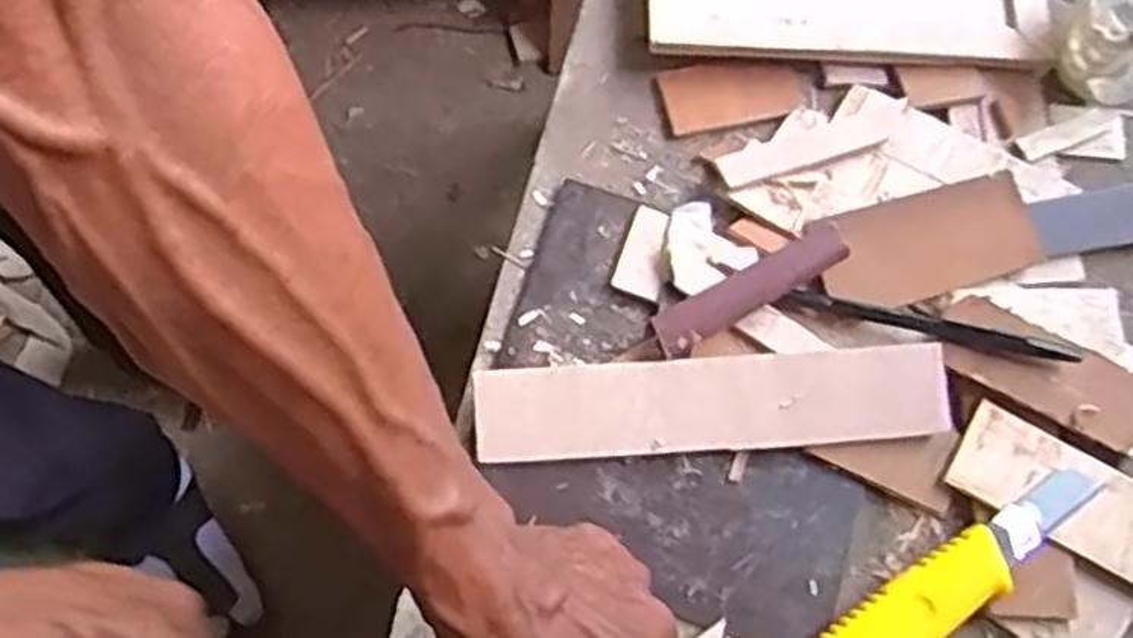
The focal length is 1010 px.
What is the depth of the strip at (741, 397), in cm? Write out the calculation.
Edge pixels: (473, 418), (947, 391)
Actual size across the view ≈ 21.8 cm
Size in the image = sqrt((947 - 473)^2 + (418 - 391)^2) = 475 px
Distance = focal length * actual size / size in the image = 1010 * 21.8 / 475 = 46.4 cm
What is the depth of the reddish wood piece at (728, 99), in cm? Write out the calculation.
Edge pixels: (661, 105), (800, 78)
Actual size across the view ≈ 7.5 cm
Size in the image = sqrt((800 - 661)^2 + (105 - 78)^2) = 142 px
Distance = focal length * actual size / size in the image = 1010 * 7.5 / 142 = 53.3 cm
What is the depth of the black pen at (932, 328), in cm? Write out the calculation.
Edge pixels: (783, 296), (1083, 358)
Actual size across the view ≈ 14.5 cm
Size in the image = sqrt((1083 - 783)^2 + (358 - 296)^2) = 306 px
Distance = focal length * actual size / size in the image = 1010 * 14.5 / 306 = 47.9 cm
